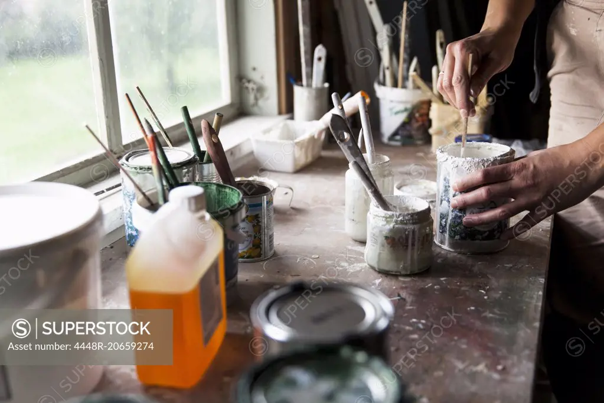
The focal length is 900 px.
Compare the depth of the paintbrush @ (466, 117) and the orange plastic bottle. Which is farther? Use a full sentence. Depth comparison of the paintbrush @ (466, 117) and the orange plastic bottle: the farther is the paintbrush.
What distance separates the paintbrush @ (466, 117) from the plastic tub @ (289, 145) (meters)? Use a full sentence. The Euclidean distance from the paintbrush @ (466, 117) to the plastic tub @ (289, 145) measures 0.355 m.
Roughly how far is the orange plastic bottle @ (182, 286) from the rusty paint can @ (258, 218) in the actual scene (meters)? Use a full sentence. The orange plastic bottle @ (182, 286) and the rusty paint can @ (258, 218) are 0.241 m apart.
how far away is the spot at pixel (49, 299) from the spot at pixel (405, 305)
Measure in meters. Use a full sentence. A straight line from the spot at pixel (405, 305) to the spot at pixel (49, 299) would be 0.368 m long.
